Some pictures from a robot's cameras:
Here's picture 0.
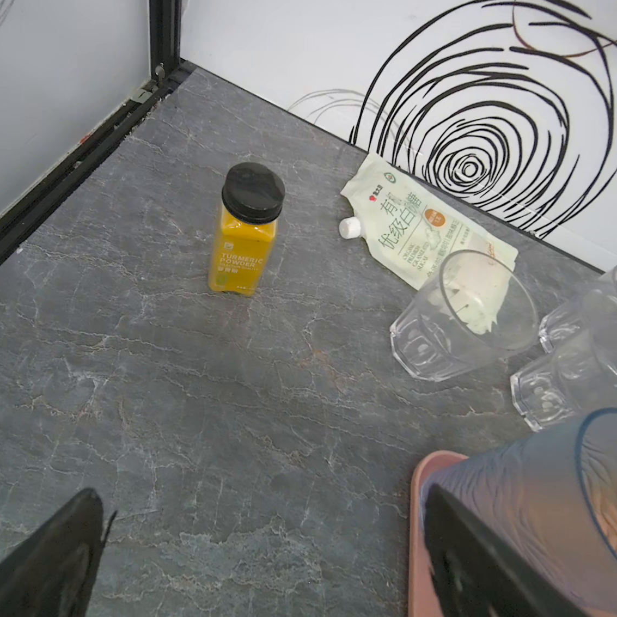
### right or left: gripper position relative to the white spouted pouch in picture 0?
left

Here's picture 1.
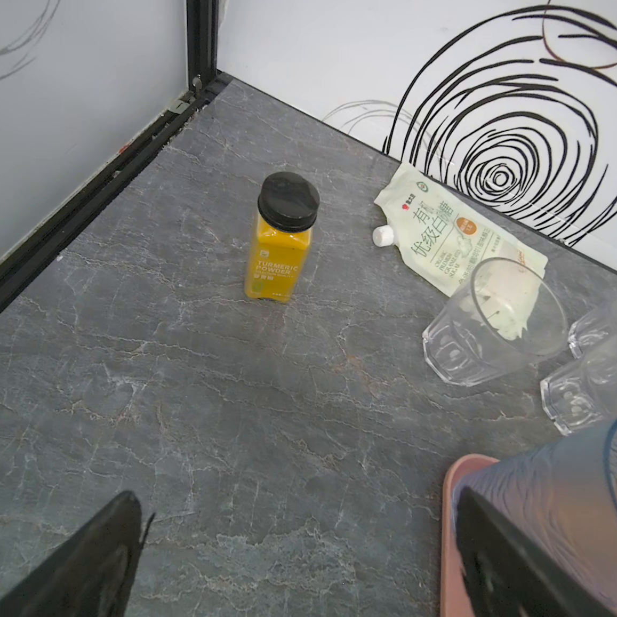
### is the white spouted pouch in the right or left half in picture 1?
right

